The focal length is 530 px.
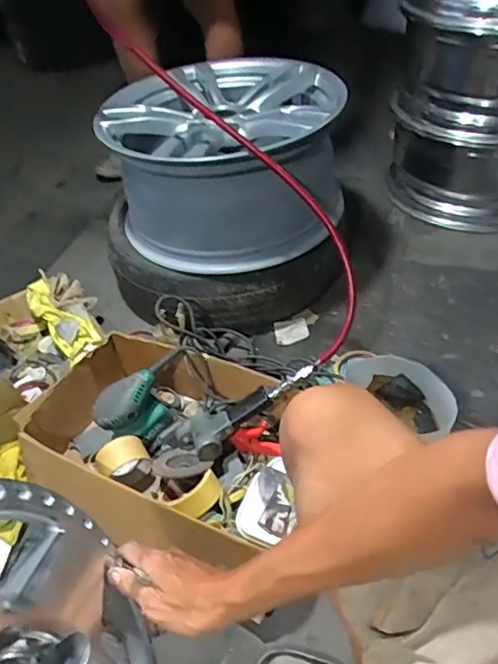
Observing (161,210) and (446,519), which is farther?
(161,210)

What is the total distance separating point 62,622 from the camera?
1.406 feet

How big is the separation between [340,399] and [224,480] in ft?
1.486

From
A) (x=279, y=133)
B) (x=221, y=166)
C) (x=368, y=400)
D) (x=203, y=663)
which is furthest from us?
(x=279, y=133)

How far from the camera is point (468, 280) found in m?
1.180

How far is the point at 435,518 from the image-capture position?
35.6cm

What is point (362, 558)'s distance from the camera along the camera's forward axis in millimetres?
388

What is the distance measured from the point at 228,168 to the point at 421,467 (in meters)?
0.647

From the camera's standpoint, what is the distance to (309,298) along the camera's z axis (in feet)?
3.872

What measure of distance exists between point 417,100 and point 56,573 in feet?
4.028

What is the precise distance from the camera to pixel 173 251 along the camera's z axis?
3.501 ft

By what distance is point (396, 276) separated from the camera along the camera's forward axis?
1226 mm

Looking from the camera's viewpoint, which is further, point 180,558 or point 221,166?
point 221,166

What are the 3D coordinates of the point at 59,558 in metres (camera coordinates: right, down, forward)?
(-0.160, 0.193, 0.449)

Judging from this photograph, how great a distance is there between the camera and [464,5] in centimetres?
107.7

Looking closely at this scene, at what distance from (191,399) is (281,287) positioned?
0.297 meters

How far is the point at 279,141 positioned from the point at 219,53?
54.8cm

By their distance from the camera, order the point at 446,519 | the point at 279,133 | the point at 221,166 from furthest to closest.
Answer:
the point at 279,133 → the point at 221,166 → the point at 446,519

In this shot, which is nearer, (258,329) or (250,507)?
(250,507)

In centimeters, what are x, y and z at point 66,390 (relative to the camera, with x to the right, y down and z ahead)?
(-32.1, 10.4, 93.2)

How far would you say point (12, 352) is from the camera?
114.4cm

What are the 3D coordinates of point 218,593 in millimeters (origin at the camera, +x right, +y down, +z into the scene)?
(-26, 223, 452)

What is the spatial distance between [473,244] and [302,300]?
44.8cm
